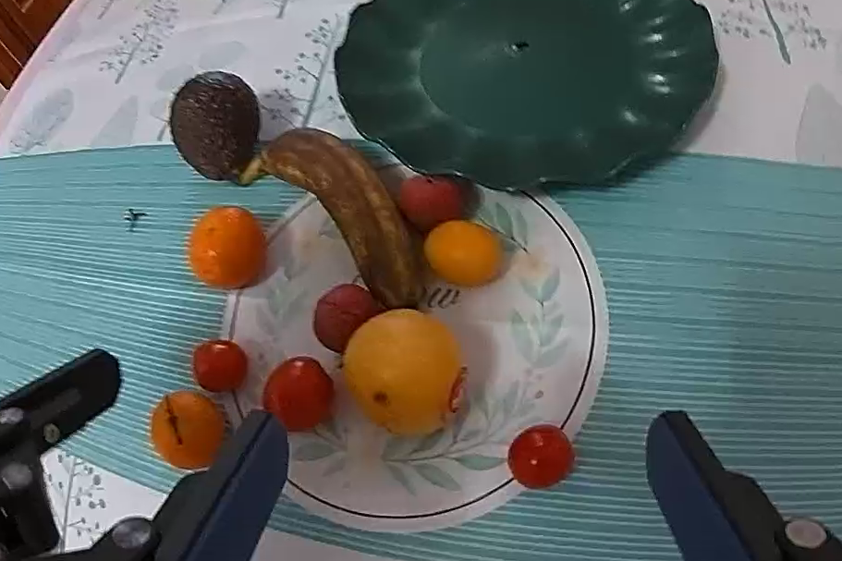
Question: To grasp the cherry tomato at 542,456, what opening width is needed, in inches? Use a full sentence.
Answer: To fit around the cherry tomato at 542,456, the fingers should spread 1.1 inches.

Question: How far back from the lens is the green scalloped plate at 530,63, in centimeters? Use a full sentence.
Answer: The distance between the lens and the green scalloped plate at 530,63 is 34.3 centimeters.

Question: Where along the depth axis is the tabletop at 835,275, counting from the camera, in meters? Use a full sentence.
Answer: The tabletop at 835,275 is at a depth of 0.257 meters.

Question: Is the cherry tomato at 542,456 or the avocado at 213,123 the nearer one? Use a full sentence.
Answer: The cherry tomato at 542,456 and the avocado at 213,123 differ in depth, and the closer of them is the cherry tomato.

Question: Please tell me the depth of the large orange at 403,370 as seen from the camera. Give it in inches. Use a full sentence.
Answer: From the viewpoint of this photo, the large orange at 403,370 is 8.8 inches away.

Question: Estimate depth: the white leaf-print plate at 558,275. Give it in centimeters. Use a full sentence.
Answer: The depth of the white leaf-print plate at 558,275 is 28.2 centimeters.

